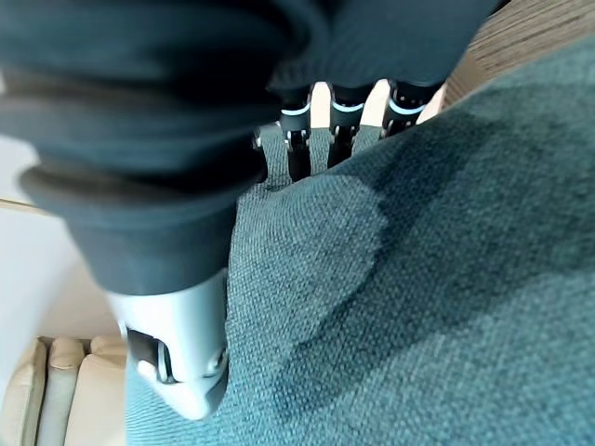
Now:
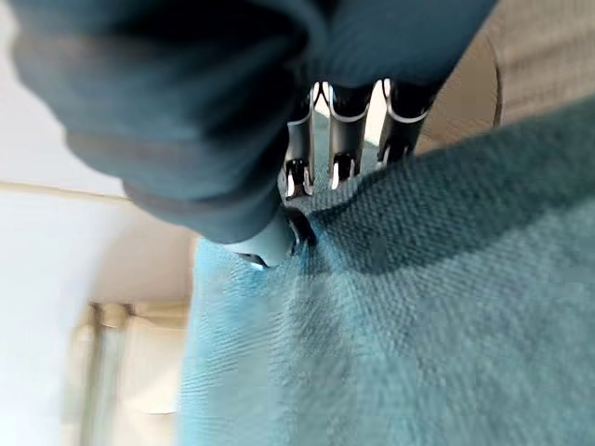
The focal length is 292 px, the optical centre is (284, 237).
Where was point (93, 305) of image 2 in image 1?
[42, 339]
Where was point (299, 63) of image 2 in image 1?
on the gripper
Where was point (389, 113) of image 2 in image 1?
on the gripper
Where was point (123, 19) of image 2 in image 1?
on the gripper
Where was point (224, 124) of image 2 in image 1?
on the gripper
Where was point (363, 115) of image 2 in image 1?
on the gripper
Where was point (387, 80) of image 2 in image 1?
on the gripper
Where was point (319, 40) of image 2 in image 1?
on the gripper
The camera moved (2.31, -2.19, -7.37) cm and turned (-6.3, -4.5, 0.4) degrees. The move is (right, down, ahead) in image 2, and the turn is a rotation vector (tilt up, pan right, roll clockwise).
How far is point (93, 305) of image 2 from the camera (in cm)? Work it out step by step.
Match in image 1: (42, 339)
Lens distortion: small
With the camera's turn undone = (42, 339) rotated by (6.3, 4.5, -0.4) degrees = (85, 301)
Parallax in x = 85 − 93 = -8 px, too small to triangulate
Depth by eye ≈ 78.2 cm
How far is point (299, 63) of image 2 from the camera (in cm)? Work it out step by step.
Match in image 1: it moves with the camera, so can't triangulate
Depth by eye ≈ 6.3 cm
